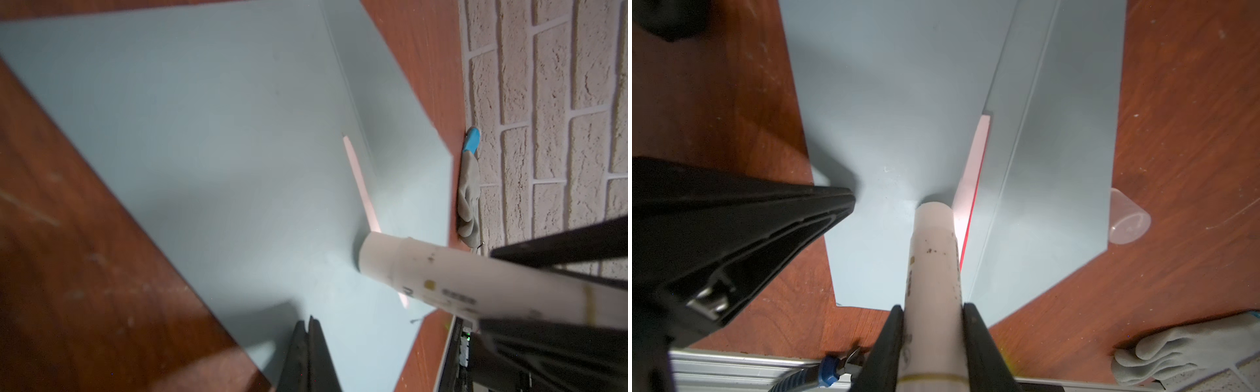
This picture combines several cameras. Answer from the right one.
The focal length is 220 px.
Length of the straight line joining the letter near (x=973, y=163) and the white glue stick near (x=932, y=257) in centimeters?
5.8 cm.

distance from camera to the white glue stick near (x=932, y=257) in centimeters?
9.6 cm.

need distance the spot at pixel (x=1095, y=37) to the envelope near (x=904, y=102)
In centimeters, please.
9.2 cm.

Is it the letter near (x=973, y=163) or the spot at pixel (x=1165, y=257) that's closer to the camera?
The letter near (x=973, y=163).

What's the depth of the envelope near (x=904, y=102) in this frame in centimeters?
10.8 cm.

